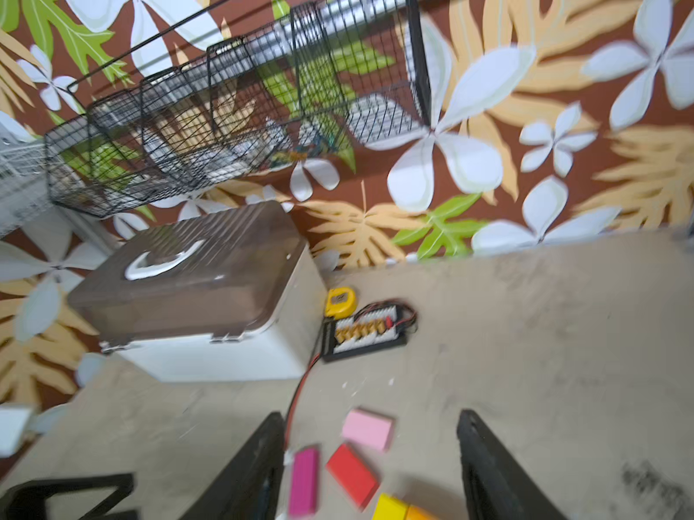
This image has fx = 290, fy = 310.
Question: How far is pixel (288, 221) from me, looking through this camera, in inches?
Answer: ~19 inches

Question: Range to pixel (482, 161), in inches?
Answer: ~18 inches

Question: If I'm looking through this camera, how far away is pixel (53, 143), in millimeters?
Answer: ~601 millimeters

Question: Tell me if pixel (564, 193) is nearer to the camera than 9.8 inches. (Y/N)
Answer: N

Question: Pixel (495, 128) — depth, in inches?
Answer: ~16 inches

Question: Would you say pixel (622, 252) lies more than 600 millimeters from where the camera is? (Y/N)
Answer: N

